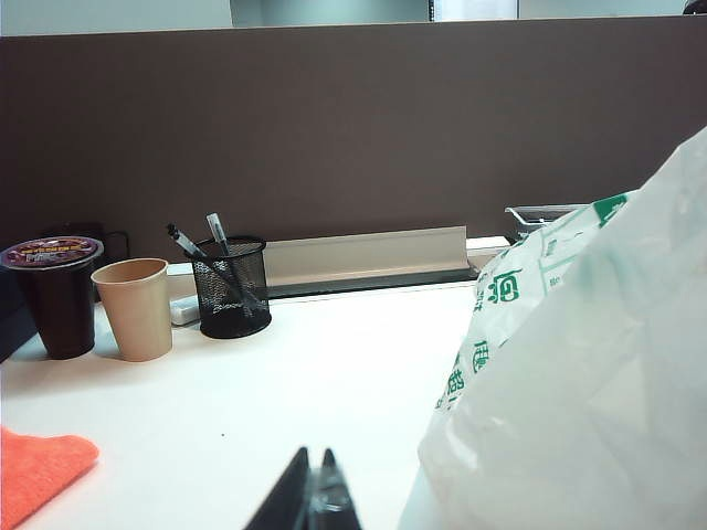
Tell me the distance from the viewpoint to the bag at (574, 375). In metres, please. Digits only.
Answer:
0.240
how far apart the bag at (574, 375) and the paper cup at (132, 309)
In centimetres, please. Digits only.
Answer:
42.4
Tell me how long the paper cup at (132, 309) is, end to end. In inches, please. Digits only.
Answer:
4.3
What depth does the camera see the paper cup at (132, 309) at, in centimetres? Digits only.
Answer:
50.4
